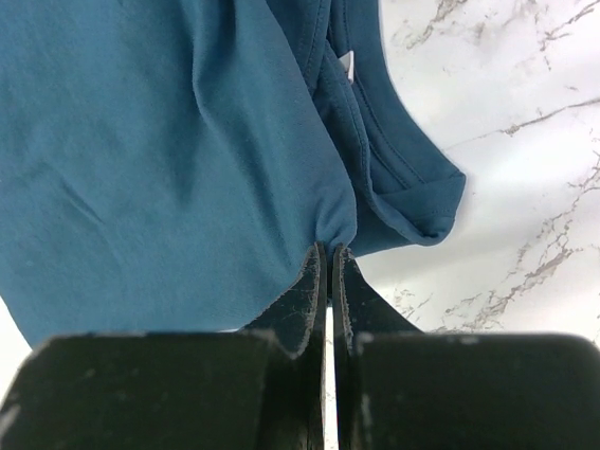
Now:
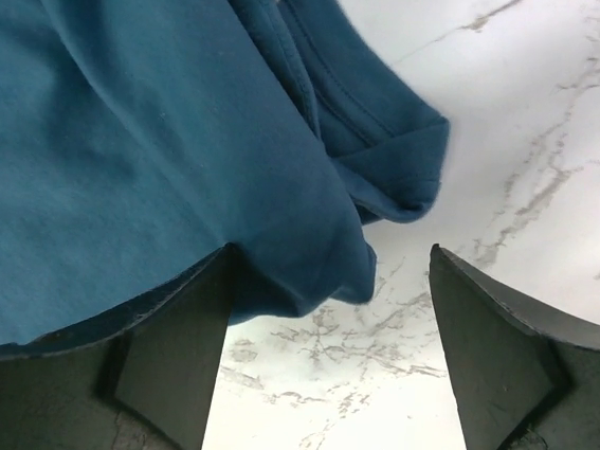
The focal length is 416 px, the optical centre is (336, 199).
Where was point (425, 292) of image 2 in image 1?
[444, 326]
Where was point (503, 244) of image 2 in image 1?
[512, 298]
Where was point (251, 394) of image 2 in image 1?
hidden
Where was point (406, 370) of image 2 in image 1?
hidden
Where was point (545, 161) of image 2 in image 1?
[553, 239]
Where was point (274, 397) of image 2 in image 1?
hidden
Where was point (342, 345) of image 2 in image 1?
hidden
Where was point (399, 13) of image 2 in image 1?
[455, 114]
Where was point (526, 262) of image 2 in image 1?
[529, 317]
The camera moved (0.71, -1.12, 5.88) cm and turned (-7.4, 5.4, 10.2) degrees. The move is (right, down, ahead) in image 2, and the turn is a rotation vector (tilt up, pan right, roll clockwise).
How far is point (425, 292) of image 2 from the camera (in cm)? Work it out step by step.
In image 1: (444, 326)
Lens distortion: small
Without the rotation = (444, 326) rotated by (7.4, -5.4, -10.2) degrees = (416, 251)
Parallax in y = 251 − 292 = -41 px
Pixels from centre = 251 − 199 = 52 px
Depth = (focal length × move down − pixels from centre × move ahead) / parallax = (416 × (-1.12) − 52 × 5.88) / (-41) = (-465.92 − 305.76) / (-41) = -771.68 / (-41) = 18.8 cm
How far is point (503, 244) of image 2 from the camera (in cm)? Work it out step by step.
In image 1: (512, 298)
Lens distortion: small
Without the rotation = (512, 298) rotated by (7.4, -5.4, -10.2) degrees = (474, 213)
Parallax in y = 213 − 244 = -31 px
Pixels from centre = 213 − 199 = 14 px
Depth = (focal length × move down − pixels from centre × move ahead) / parallax = (416 × (-1.12) − 14 × 5.88) / (-31) = (-465.92 − 82.32) / (-31) = -548.24 / (-31) = 17.7 cm
